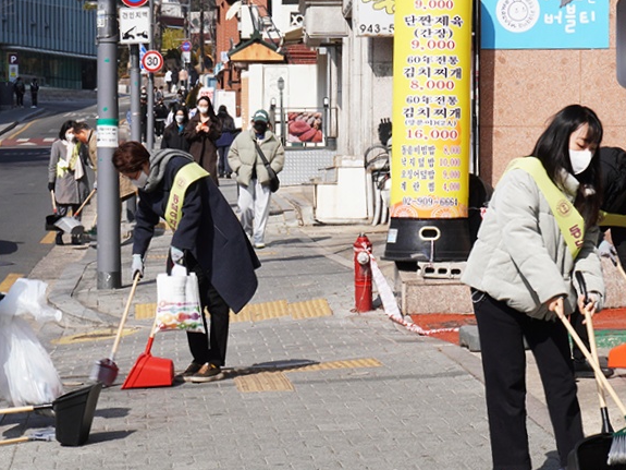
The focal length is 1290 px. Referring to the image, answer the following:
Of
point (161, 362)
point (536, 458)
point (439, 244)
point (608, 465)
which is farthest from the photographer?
point (439, 244)

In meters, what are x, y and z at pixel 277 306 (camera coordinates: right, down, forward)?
(-0.35, 0.70, 12.51)

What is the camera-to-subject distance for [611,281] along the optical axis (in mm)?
11736

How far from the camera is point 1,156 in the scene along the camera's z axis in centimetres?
4256

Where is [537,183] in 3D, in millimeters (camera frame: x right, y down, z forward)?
(982, -224, 5700)

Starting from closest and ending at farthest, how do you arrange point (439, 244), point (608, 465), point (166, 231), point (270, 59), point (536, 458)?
point (608, 465), point (536, 458), point (439, 244), point (166, 231), point (270, 59)

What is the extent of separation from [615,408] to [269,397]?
2.15m

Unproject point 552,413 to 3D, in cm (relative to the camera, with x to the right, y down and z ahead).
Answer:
(108, 81, 589)

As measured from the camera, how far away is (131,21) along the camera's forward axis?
14.7 m

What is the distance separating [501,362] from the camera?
585 cm

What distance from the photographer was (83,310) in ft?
41.1

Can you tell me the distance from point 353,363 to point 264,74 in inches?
1116

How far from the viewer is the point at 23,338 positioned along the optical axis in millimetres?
7295

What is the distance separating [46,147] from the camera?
48172 mm

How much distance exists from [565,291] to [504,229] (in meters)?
0.38

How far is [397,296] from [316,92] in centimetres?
2642

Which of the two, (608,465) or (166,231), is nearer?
(608,465)

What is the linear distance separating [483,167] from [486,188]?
32.7 inches

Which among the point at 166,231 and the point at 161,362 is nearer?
the point at 161,362

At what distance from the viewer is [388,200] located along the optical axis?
65.0 feet

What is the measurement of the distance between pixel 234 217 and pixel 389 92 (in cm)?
1145

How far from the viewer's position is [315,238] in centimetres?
1871

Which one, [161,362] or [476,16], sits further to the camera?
[476,16]
